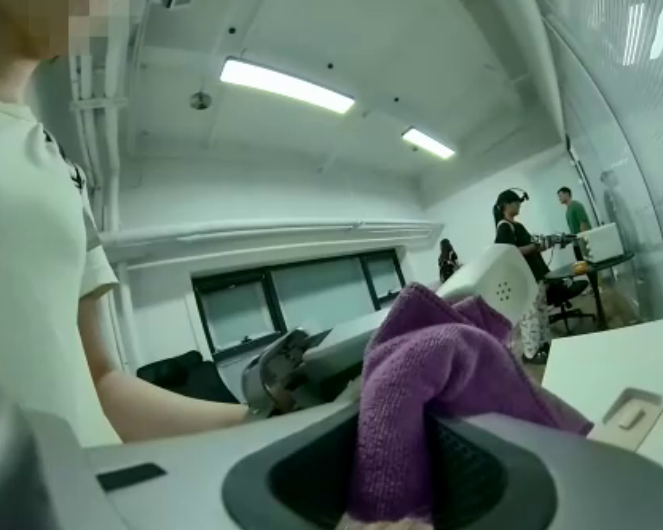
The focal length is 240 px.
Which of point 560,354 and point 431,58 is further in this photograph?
point 431,58

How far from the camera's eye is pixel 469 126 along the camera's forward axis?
139.93 inches

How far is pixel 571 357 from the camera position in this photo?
12.40 inches

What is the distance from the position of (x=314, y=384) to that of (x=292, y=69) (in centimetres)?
300.2

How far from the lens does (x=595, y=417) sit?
0.511 ft

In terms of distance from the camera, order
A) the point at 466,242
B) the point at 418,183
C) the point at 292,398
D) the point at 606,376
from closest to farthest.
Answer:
1. the point at 292,398
2. the point at 606,376
3. the point at 466,242
4. the point at 418,183

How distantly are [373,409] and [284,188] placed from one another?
342.2 cm

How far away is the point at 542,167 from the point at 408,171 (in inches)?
101.96

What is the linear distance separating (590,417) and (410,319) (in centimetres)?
34.8

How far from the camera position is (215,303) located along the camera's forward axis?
282.4cm

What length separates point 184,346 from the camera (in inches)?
90.35

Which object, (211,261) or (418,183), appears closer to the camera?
(211,261)

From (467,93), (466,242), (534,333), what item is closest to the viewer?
(534,333)

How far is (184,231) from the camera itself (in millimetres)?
2188

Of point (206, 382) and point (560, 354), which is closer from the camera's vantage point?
point (560, 354)

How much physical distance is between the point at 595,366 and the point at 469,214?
4.57 meters

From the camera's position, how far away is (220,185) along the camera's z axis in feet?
9.19

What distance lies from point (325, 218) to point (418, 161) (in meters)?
2.69

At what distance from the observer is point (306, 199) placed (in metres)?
3.40

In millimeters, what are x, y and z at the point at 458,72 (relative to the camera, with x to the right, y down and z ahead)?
(1495, -2594, 2404)

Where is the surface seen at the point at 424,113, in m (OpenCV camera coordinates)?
(1.322, -2.381, 3.205)

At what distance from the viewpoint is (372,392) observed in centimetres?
8.2

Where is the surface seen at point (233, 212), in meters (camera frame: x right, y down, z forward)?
(-1.150, -0.608, 2.807)
